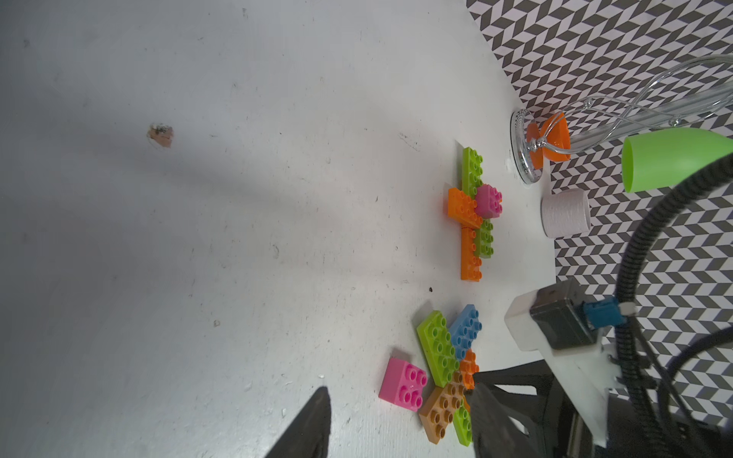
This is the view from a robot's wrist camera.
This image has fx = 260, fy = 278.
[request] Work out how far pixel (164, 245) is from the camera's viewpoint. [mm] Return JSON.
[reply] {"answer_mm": 127}
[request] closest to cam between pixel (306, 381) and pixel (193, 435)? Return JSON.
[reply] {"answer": "pixel (193, 435)"}
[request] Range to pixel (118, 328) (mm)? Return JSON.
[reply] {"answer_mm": 114}
